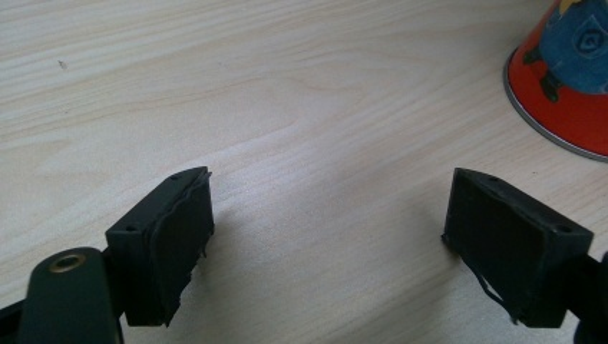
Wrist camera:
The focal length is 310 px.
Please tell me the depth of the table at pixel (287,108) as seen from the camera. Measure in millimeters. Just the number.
129
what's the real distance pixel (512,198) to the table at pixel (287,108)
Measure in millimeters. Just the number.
87
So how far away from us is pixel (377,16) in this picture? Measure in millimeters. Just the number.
157
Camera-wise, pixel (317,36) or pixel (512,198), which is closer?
pixel (512,198)
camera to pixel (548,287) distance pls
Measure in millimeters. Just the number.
61
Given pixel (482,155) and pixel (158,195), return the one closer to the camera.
pixel (158,195)
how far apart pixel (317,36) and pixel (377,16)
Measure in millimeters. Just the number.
34
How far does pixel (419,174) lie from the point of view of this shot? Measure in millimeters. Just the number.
115
